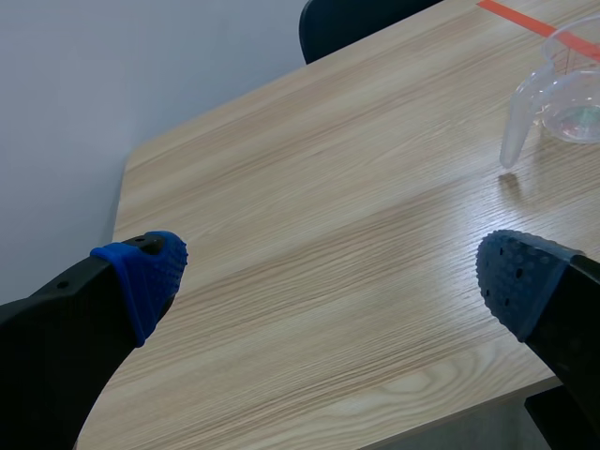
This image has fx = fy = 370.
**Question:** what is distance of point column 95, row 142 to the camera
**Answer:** Around 60.7 centimeters.

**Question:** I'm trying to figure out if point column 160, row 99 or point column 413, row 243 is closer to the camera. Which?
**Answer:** Point column 413, row 243 sits closer.

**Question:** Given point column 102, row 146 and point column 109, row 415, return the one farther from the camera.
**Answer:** Point column 102, row 146, I'd say.

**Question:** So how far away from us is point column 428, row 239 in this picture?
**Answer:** Roughly 34.5 centimeters.

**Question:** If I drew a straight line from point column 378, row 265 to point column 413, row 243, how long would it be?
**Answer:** Estimated: 4.0 centimeters.

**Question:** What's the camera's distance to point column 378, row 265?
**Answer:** 34.6 centimeters.

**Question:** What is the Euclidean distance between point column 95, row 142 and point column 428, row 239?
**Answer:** Looks like 55.5 centimeters.

